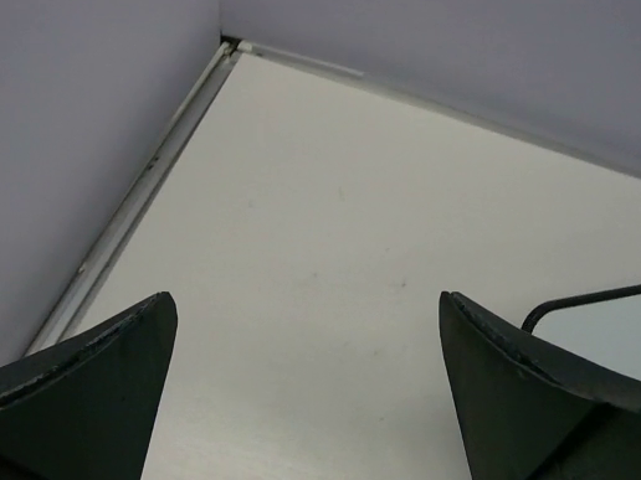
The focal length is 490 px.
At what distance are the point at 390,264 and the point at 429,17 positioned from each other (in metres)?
0.331

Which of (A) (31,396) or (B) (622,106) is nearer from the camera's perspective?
(A) (31,396)

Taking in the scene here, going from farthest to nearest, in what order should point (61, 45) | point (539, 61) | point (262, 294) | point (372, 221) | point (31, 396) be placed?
point (539, 61) → point (372, 221) → point (262, 294) → point (61, 45) → point (31, 396)

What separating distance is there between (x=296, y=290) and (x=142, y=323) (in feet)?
1.246

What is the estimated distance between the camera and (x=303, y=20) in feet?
2.240

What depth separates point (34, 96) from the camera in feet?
1.247

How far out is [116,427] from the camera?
0.350 feet

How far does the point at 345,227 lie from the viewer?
0.553 metres

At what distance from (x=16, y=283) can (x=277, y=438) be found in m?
0.269

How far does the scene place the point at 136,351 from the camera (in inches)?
4.66

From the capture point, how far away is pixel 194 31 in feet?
2.078

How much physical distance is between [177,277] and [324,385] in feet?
0.594

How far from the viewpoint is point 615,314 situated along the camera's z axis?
12.37 inches

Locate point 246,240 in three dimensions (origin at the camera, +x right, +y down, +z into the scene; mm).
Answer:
(-79, 0, 526)

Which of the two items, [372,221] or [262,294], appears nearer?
[262,294]

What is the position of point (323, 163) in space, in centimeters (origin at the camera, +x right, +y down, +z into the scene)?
(0.4, -9.4, 60.2)

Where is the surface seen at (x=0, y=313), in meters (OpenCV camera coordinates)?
(-0.278, 0.064, 0.422)

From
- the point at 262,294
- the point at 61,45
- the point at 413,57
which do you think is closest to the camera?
the point at 61,45

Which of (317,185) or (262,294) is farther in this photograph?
(317,185)

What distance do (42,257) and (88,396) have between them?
1.392ft

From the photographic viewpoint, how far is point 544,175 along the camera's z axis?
0.650 meters

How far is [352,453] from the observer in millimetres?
421

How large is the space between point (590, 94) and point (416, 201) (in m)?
0.291
